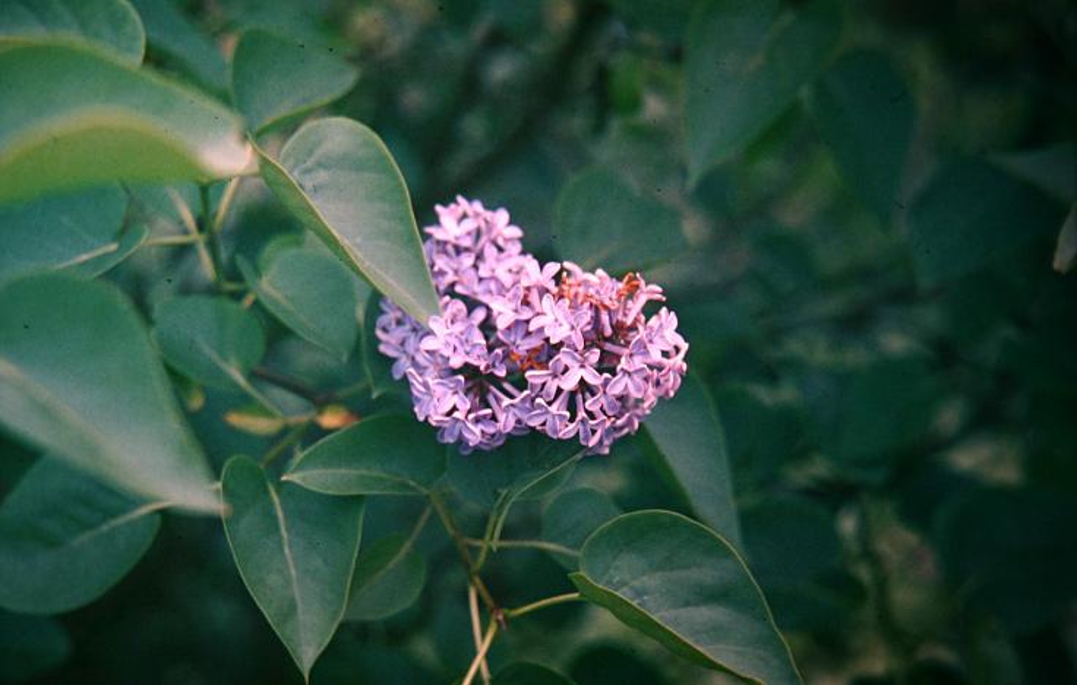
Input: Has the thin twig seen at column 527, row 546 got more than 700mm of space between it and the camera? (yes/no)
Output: no
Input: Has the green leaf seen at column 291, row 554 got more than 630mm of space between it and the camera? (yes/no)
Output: no
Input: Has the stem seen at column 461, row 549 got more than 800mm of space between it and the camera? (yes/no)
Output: no
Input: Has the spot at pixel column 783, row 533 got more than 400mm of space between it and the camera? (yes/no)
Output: yes
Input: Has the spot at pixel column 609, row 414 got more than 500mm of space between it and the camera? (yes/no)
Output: no
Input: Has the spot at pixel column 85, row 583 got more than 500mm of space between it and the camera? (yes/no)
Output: no
